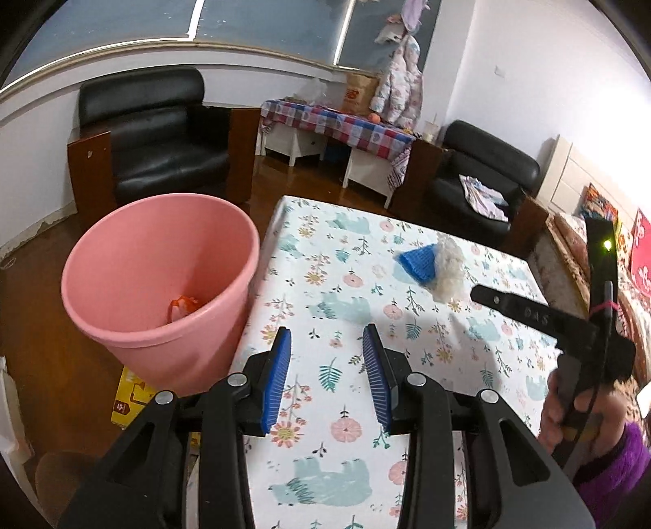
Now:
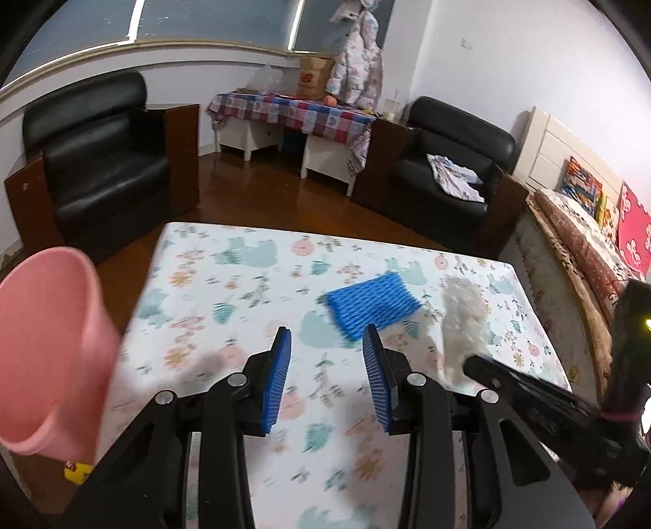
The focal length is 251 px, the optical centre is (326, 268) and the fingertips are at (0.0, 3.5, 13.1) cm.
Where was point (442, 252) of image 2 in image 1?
[475, 243]
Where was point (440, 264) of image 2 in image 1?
[474, 251]
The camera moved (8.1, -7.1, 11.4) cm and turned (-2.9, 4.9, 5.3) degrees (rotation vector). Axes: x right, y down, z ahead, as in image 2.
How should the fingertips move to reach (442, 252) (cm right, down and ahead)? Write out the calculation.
Match in image 1: (475, 243)
Lens distortion: too large to triangulate
Depth ≈ 32.3 cm
Right of the camera ≈ 16.1 cm
Down from the camera ≈ -2.2 cm
Offset = (right, down, depth) - fingertips = (16.1, -2.2, 32.3) - (0.0, 3.5, 13.1) = (16.1, -5.7, 19.2) cm
Between the fingers? no
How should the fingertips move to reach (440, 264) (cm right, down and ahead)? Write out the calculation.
Match in image 1: (474, 251)
Lens distortion: too large to triangulate
Depth ≈ 31.0 cm
Right of the camera ≈ 15.2 cm
Down from the camera ≈ -0.4 cm
Offset = (right, down, depth) - fingertips = (15.2, -0.4, 31.0) - (0.0, 3.5, 13.1) = (15.2, -3.9, 17.9) cm
Between the fingers? no
